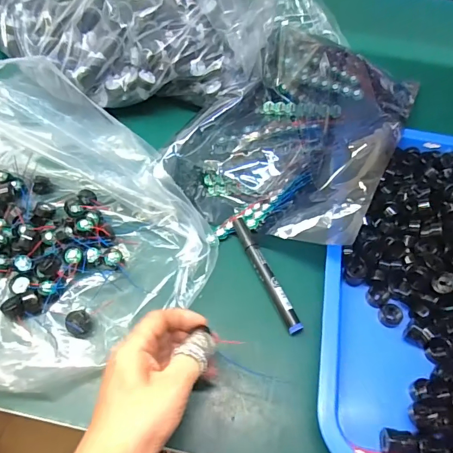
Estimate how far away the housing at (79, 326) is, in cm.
38.4
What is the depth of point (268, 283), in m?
0.41
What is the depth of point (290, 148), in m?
0.46
